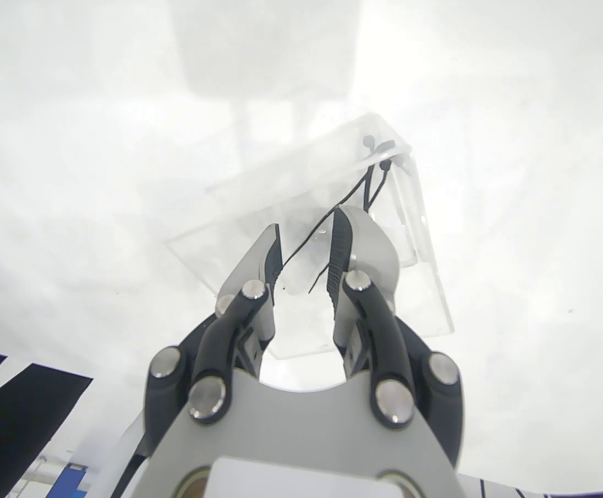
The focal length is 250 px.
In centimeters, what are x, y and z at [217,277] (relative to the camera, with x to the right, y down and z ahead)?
(-5.7, 1.8, 17.0)

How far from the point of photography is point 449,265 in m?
0.144

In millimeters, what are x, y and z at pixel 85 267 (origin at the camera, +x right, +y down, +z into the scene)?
(-151, 12, 175)

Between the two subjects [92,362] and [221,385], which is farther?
[92,362]

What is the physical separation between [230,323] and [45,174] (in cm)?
14.1

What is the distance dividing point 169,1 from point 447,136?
0.387 feet

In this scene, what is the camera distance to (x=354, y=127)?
100mm

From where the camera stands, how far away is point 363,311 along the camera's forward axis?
7.7 cm

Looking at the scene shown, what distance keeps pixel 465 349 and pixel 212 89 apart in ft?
0.782

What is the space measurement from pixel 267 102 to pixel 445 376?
0.113m

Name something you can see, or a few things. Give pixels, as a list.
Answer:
- clear acrylic stand [259,200]
- thin black zip tie [327,215]

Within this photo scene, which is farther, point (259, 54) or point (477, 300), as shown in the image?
point (477, 300)

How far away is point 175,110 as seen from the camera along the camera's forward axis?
0.335 feet

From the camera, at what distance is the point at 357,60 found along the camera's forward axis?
85 millimetres

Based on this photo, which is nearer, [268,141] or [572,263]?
[268,141]

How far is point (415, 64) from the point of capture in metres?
0.084

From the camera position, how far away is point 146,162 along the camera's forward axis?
119mm

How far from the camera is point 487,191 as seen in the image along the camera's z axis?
0.113 metres
